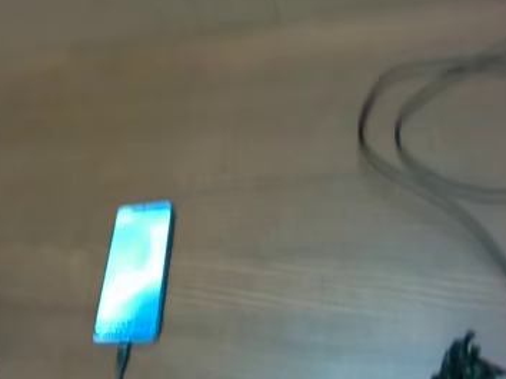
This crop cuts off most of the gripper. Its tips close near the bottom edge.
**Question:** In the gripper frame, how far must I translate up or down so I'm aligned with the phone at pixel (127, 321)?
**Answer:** down 9.6 in

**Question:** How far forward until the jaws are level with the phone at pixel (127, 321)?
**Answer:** about 12.4 in

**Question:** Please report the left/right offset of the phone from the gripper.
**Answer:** left 3.6 in

